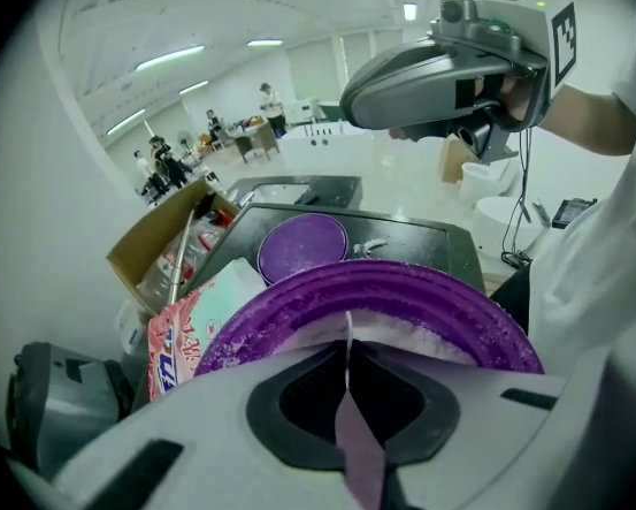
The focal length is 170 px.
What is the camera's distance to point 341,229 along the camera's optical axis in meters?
0.313

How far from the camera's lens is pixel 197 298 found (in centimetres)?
21.9

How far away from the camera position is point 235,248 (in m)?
0.371

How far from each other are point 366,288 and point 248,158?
477.4cm

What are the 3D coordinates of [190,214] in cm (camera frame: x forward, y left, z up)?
(70.8, 58.6, 18.1)

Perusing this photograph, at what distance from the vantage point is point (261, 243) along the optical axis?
1.166ft

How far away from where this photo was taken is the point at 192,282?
1.129ft

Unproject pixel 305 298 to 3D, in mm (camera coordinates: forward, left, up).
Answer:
(102, 8, -26)

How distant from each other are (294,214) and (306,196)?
57.4 centimetres

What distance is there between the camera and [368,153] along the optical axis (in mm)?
2212

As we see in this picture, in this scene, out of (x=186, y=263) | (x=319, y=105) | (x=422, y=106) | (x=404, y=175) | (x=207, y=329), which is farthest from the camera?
(x=319, y=105)

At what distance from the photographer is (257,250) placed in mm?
347

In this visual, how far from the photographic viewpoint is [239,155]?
4.159 m

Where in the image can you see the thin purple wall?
(349, 358)

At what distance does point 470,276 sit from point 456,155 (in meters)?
2.450

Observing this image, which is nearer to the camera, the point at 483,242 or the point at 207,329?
the point at 207,329

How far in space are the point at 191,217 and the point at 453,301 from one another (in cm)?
91.7

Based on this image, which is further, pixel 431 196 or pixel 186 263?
pixel 431 196
